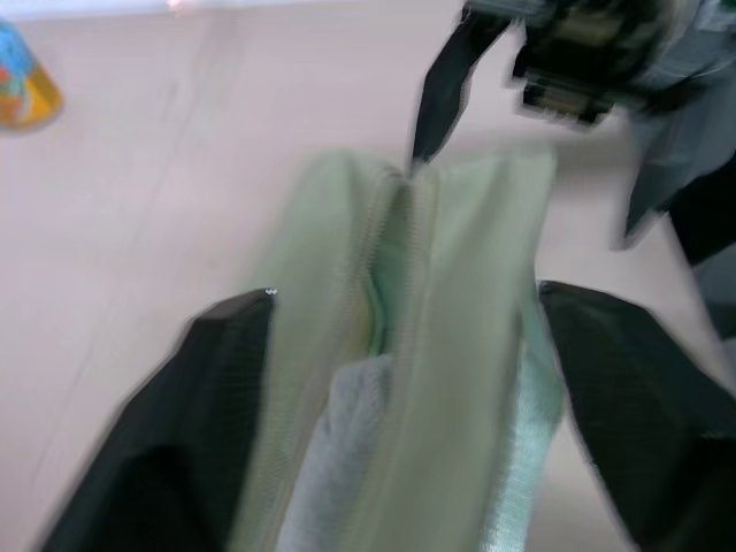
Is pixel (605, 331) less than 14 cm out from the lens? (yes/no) yes
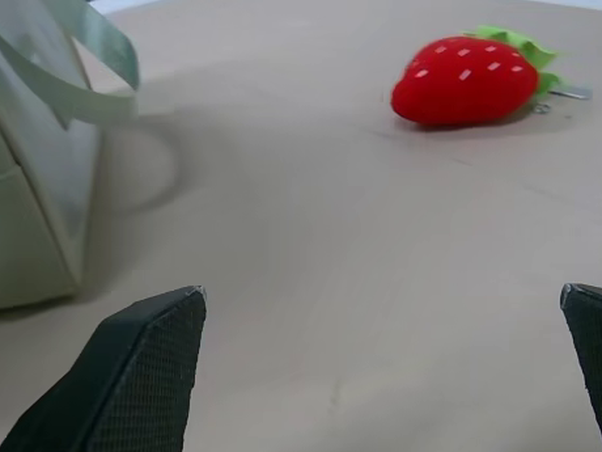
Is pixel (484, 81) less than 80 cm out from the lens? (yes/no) yes
